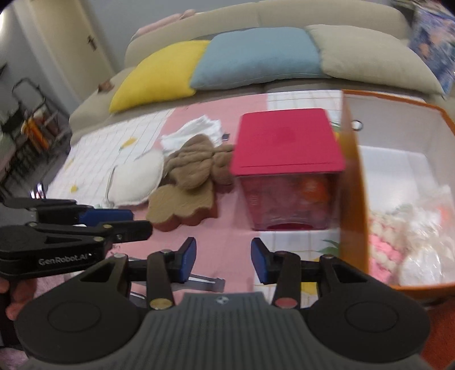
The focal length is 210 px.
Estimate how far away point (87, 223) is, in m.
0.174
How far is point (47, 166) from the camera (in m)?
1.975
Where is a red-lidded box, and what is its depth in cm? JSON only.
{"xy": [288, 163], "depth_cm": 20.4}
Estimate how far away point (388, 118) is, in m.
0.270
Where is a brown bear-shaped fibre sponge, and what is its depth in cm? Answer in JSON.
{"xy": [173, 206], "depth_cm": 32.6}
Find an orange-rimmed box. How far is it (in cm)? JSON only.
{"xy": [401, 154], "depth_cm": 29.8}
